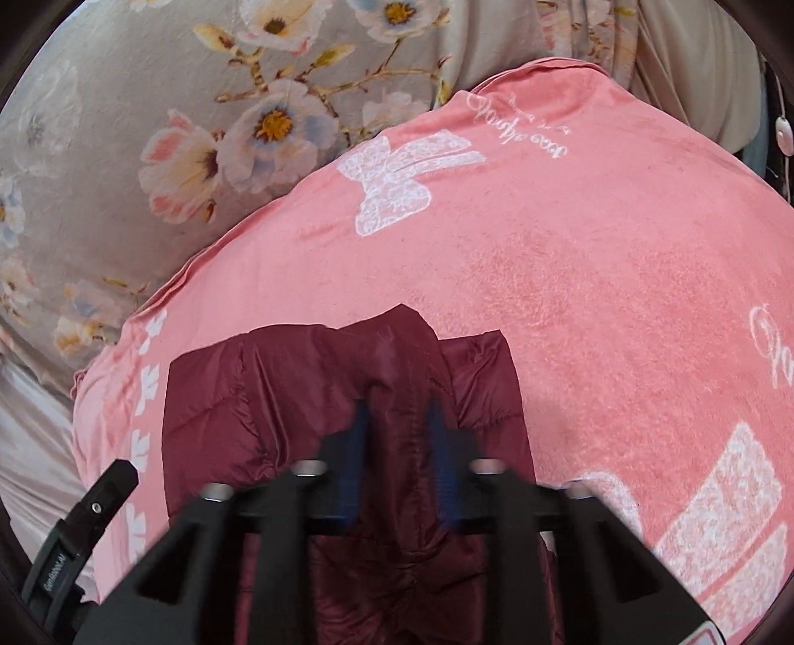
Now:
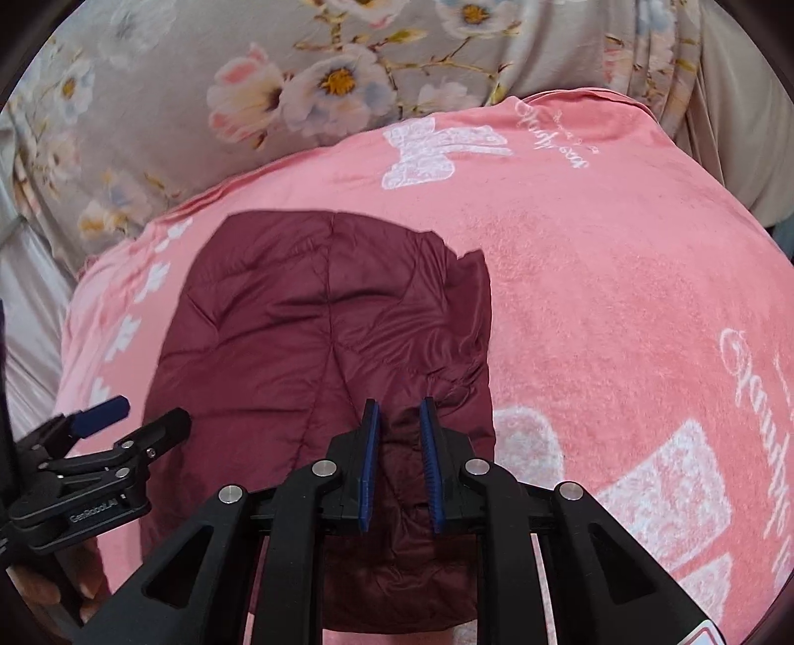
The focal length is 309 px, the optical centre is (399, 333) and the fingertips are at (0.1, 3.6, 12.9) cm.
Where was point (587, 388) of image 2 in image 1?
[648, 431]
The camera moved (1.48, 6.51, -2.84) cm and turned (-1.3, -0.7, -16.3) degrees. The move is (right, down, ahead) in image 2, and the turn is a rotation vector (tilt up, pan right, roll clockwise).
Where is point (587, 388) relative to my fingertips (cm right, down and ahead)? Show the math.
In image 1: (648, 431)
Lens distortion: too large to triangulate
Depth ≈ 16.8 cm
Right of the camera ≈ 12.0 cm
Down from the camera ≈ 3.5 cm
Offset = (right, down, depth) - fingertips = (12.0, 3.5, 16.8) - (0.1, 3.6, 12.9) = (11.9, -0.1, 3.9) cm
Between the fingers? no
